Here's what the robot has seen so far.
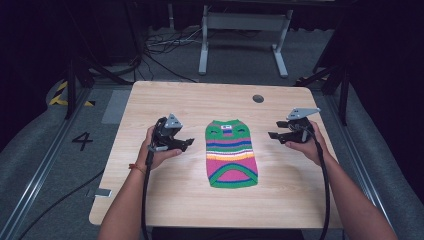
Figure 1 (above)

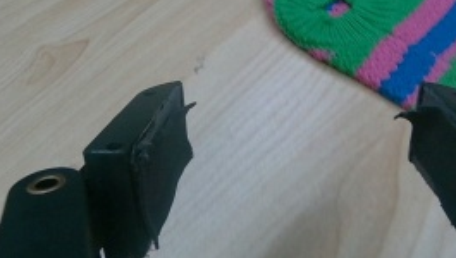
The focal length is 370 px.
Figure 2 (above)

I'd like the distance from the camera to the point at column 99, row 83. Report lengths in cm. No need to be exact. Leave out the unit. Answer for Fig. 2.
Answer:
20
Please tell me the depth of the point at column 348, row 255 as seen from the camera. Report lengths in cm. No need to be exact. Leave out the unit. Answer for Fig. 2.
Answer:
14
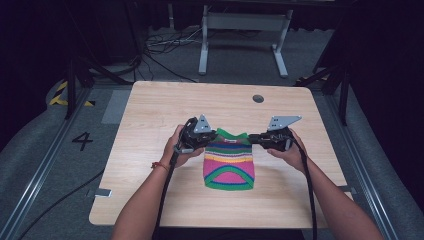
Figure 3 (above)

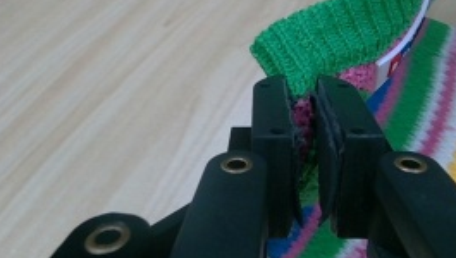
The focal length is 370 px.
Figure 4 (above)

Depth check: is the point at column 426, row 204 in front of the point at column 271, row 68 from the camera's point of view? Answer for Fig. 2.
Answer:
yes
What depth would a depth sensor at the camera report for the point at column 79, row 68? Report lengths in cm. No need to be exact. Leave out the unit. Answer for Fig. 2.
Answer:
21
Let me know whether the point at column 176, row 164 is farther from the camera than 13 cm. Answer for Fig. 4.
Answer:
yes
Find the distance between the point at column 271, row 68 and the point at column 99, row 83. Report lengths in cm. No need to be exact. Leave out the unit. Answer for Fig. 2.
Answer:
9
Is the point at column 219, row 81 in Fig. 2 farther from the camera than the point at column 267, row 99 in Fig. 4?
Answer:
yes
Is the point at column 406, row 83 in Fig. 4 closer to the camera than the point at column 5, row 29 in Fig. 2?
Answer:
yes
